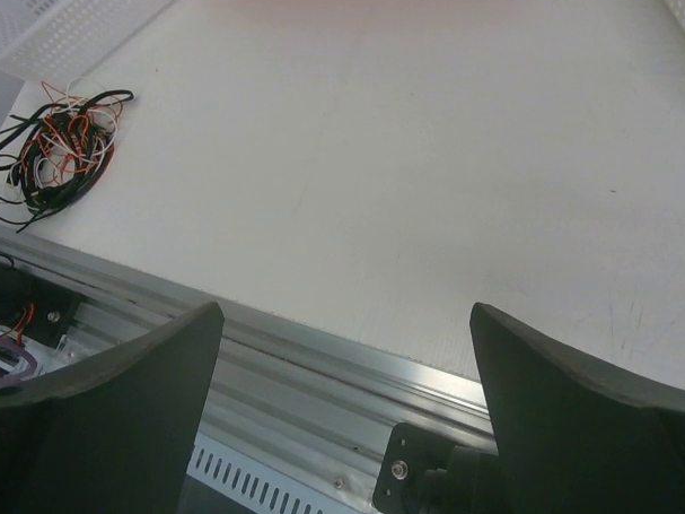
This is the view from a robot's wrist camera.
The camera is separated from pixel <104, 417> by 3 inches.
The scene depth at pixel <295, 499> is 15 inches.
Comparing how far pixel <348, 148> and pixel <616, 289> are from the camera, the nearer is pixel <616, 289>.
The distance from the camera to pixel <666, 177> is 14 inches.
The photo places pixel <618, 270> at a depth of 13 inches.
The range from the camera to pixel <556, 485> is 3 inches.
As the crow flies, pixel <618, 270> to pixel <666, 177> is 3 inches.
